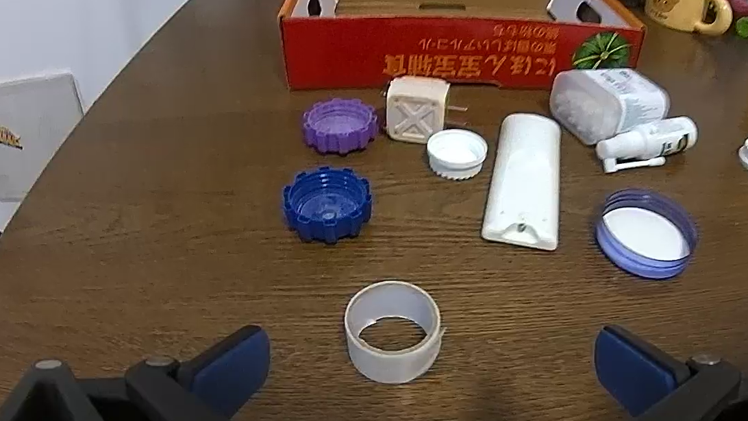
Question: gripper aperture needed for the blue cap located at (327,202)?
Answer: 54 millimeters.

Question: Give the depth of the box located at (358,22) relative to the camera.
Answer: 403 millimeters.

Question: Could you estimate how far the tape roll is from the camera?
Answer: 252 millimeters.

